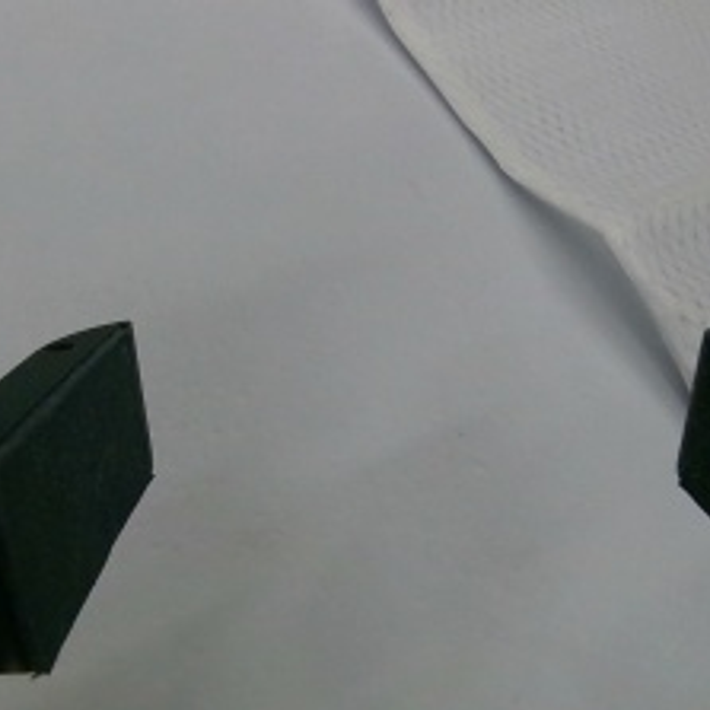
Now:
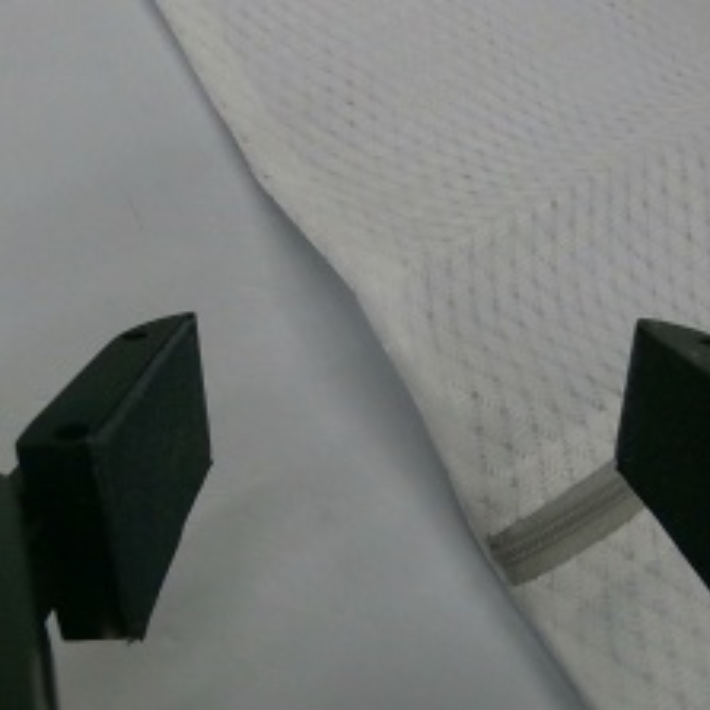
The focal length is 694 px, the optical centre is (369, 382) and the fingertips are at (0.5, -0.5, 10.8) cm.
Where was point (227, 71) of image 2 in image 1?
[471, 102]
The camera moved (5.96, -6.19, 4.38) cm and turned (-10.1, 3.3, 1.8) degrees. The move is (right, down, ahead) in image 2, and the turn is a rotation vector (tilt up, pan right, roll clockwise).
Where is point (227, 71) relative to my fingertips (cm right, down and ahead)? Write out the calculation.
Same point in image 1: (471, 102)
Lens distortion: small
Without the rotation = (471, 102) rotated by (10.1, -3.3, -1.8) degrees = (426, -53)
Disparity in x = 426 - 227 = 199 px
Pixels from centre = 426 - 369 = 57 px
Depth = (focal length · move right - pixels from centre · move ahead) / disparity = (694 · 5.96 - 57 · 4.38) / 199 = (4136.24 - 249.66) / 199 = 3886.58 / 199 = 19.5 cm
Right of the camera = (x - centre x) · depth / focal length = (227 - 369) · 19.5 / 694 = -4.0 cm
Down from the camera = (y - centre y) · depth / focal length = (71 - 382) · 19.5 / 694 = -8.7 cm
Offset = (right, down, depth) - fingertips = (-4.0, -8.7, 19.5) - (0.5, -0.5, 10.8) = (-4.5, -8.2, 8.7) cm
Would the fingertips close on that exact spot? no
